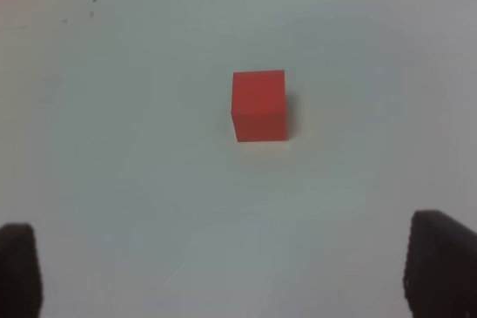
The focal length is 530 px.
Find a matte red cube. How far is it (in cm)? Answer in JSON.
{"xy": [260, 104], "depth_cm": 39.6}
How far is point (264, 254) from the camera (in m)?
0.37
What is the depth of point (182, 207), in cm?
39.8
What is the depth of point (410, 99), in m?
0.42
